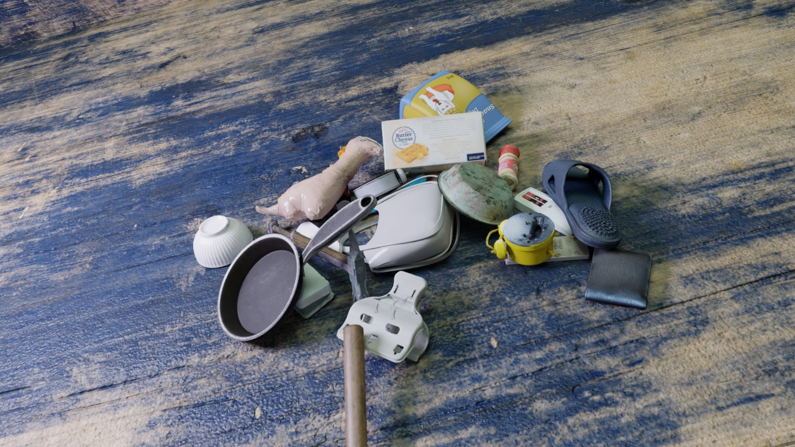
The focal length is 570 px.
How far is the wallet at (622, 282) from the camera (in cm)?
88.1
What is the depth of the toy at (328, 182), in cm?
116.5
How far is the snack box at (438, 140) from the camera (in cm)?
117.5
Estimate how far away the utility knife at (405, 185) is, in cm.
115.5
